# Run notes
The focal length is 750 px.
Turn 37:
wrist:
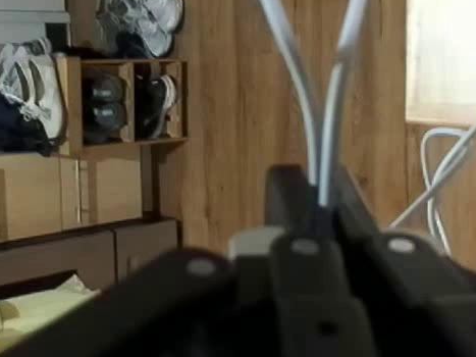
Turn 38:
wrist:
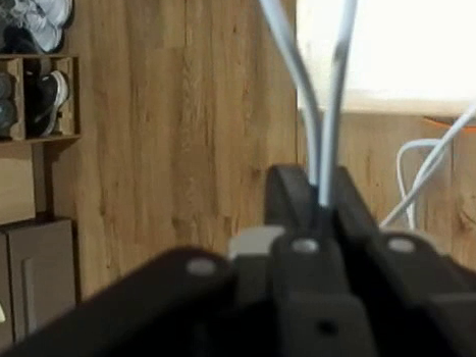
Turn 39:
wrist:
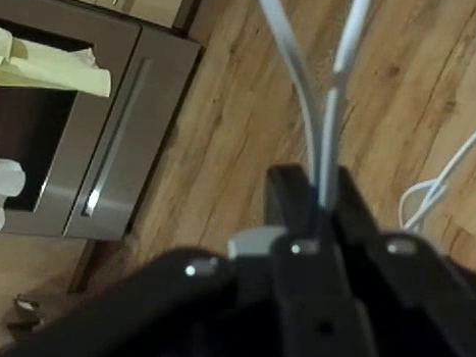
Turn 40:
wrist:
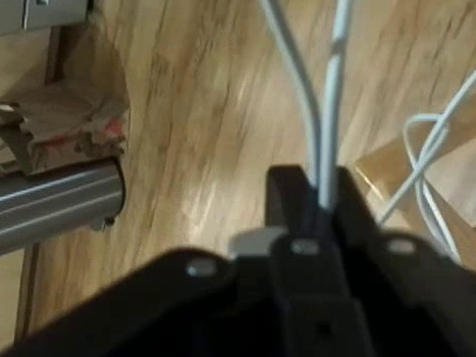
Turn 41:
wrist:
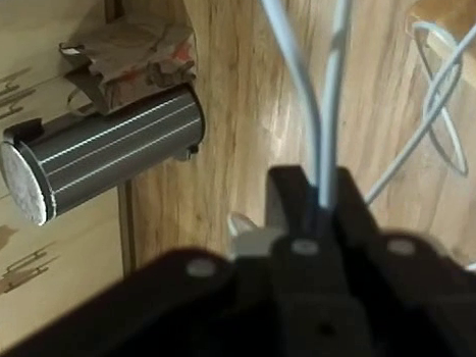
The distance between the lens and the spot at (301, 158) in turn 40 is 6.6 feet.
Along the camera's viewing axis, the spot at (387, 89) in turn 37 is 6.0 feet out.
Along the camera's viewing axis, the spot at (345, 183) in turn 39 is 0.5 feet out.
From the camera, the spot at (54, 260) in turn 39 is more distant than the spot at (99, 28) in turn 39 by 1.4 feet.
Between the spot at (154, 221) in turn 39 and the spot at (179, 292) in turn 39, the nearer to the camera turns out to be the spot at (179, 292) in turn 39.
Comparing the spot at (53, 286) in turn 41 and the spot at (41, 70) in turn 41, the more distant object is the spot at (53, 286) in turn 41.
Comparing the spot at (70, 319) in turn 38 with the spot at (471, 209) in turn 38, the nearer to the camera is the spot at (70, 319) in turn 38.
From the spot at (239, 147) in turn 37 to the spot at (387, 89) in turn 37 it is 1.8 feet.
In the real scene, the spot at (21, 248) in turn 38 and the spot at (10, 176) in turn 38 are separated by 0.8 feet, point to point.
